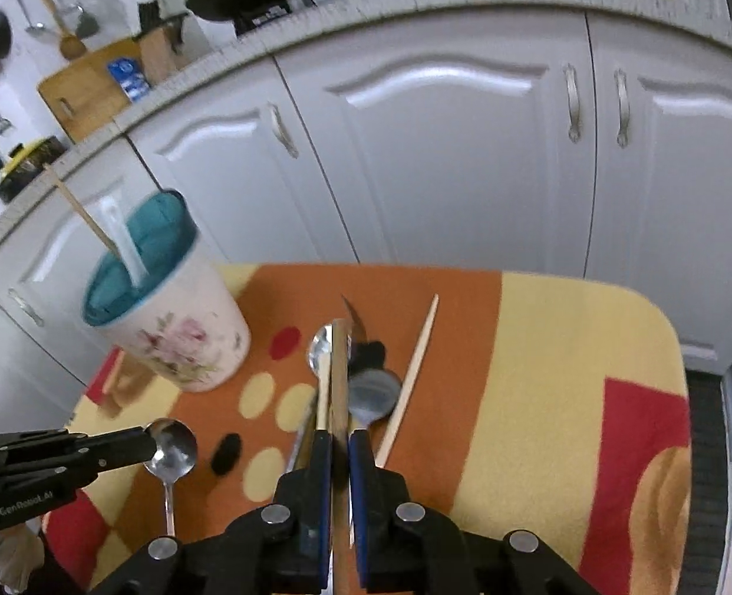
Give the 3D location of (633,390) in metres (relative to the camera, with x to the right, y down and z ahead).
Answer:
(0.183, 0.053, 0.191)

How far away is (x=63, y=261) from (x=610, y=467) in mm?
883

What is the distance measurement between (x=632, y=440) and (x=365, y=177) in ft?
1.77

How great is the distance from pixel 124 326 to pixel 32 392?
59.9 centimetres

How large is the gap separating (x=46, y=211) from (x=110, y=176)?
0.578ft

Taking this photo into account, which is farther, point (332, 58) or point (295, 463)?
point (332, 58)

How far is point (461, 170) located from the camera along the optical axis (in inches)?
20.60

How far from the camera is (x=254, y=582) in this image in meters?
0.05

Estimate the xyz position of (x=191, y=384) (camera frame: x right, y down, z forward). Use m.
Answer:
(-0.149, 0.071, 0.279)

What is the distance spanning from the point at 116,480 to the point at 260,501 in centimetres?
16.2

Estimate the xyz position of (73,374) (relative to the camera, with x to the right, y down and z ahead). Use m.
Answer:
(-0.627, 0.143, 0.583)

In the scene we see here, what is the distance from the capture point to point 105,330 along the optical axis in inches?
8.49

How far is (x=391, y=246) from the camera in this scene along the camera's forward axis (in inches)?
27.38

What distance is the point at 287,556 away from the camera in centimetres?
6.2

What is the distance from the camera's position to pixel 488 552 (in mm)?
63

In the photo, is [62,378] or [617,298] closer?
[617,298]

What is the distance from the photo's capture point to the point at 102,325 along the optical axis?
0.21m

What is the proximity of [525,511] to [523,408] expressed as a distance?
0.219 feet

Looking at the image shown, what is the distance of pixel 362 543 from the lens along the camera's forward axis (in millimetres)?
67

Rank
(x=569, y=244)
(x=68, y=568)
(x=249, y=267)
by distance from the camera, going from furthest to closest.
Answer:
1. (x=569, y=244)
2. (x=249, y=267)
3. (x=68, y=568)

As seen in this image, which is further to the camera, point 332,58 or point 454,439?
point 332,58

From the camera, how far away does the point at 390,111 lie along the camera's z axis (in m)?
0.49

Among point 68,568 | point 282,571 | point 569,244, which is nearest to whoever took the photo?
point 282,571
